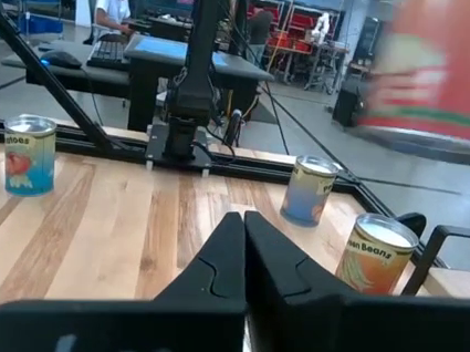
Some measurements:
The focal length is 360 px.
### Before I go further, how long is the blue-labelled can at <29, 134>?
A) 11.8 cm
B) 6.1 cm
A)

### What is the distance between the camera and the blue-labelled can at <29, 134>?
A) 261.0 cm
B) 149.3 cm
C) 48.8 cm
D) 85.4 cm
C)

